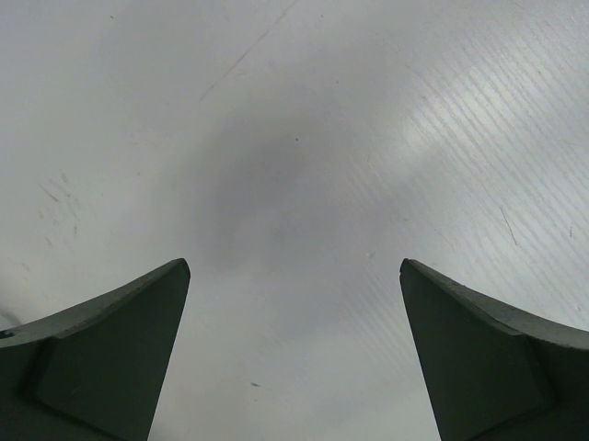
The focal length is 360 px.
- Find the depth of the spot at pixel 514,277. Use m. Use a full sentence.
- The spot at pixel 514,277 has a depth from the camera of 0.205 m.
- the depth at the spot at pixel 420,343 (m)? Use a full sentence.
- The spot at pixel 420,343 lies at roughly 0.128 m from the camera.
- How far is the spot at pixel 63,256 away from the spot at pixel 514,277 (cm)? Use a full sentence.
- Taking depth into account, the spot at pixel 63,256 and the spot at pixel 514,277 are 31.4 cm apart.
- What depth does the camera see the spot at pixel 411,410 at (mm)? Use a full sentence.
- The camera is separated from the spot at pixel 411,410 by 244 mm.
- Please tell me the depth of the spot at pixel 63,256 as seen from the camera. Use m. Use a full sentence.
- In camera coordinates, the spot at pixel 63,256 has a depth of 0.277 m.
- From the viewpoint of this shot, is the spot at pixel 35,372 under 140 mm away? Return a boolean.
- true
